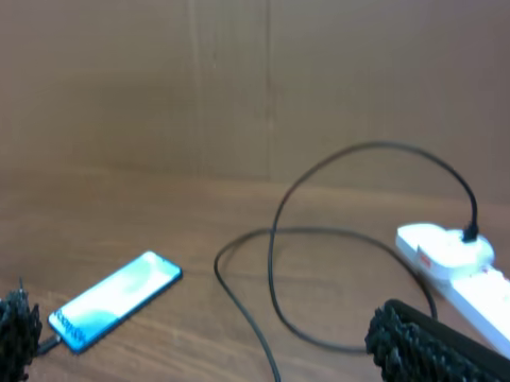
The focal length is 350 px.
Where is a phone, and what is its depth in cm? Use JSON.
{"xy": [94, 313], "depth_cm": 40.4}
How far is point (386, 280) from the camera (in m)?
0.42
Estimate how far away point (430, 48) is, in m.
0.50
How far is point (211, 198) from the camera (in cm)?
63.7
